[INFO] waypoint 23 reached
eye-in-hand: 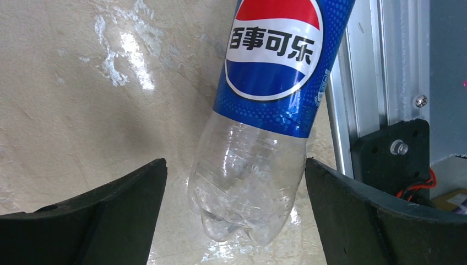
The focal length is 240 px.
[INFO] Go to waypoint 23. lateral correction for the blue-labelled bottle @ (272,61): Right: 0.017 m
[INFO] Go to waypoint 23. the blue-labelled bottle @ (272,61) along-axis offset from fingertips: 0.012 m
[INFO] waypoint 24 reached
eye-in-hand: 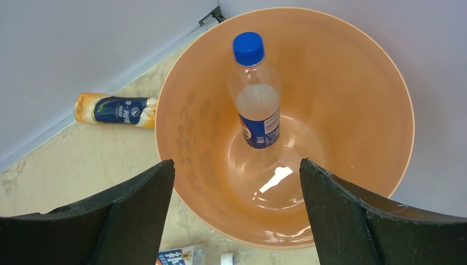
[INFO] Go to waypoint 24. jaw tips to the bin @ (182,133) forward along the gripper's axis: 0.109 m
